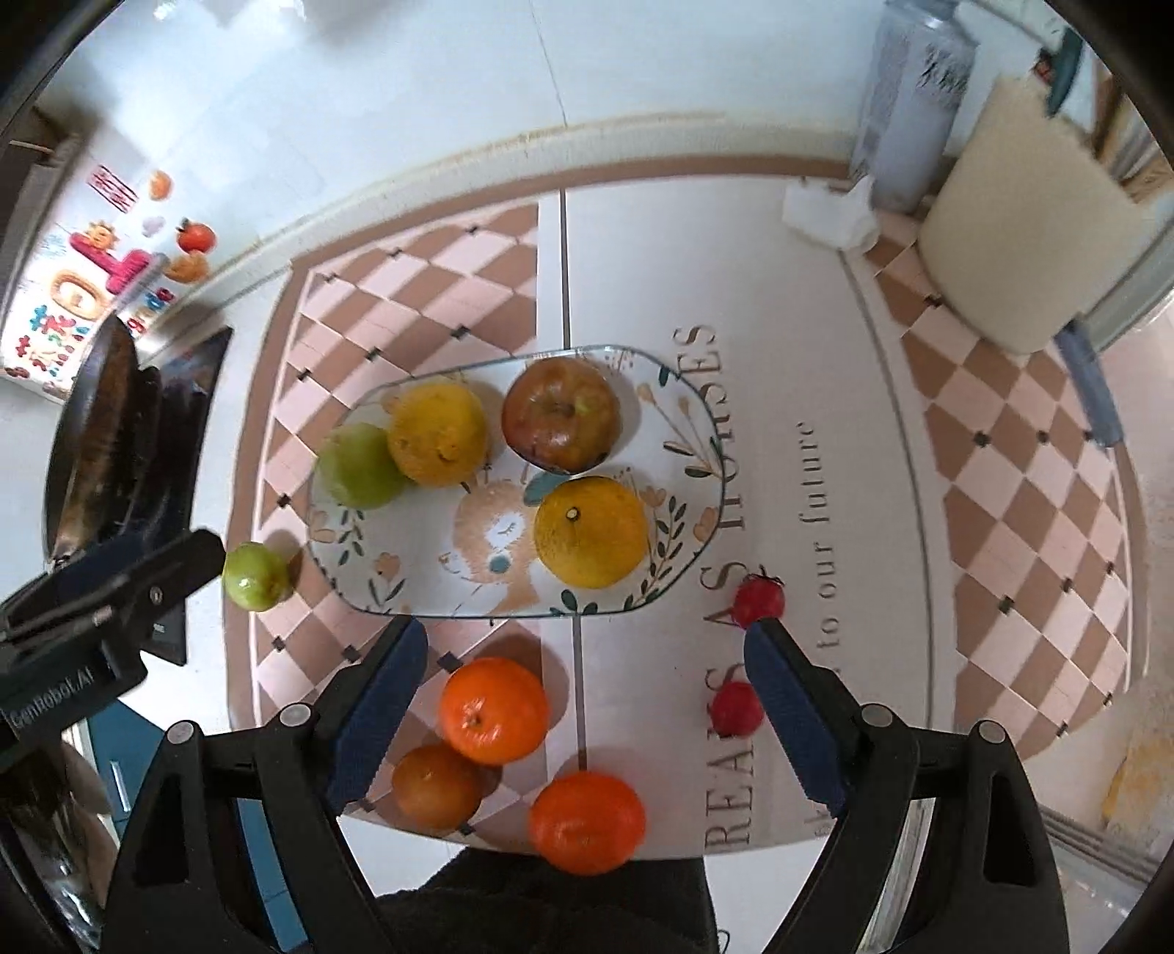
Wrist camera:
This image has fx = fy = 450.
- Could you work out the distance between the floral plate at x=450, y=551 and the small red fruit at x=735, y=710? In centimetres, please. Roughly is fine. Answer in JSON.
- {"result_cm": 19}
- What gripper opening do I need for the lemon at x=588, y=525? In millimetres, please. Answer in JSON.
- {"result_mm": 55}
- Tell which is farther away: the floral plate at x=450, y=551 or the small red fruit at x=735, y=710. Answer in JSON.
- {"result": "floral plate"}
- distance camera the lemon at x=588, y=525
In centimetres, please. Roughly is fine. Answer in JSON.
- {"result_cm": 21}
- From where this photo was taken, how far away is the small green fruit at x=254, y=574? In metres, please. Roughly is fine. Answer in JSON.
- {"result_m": 0.27}
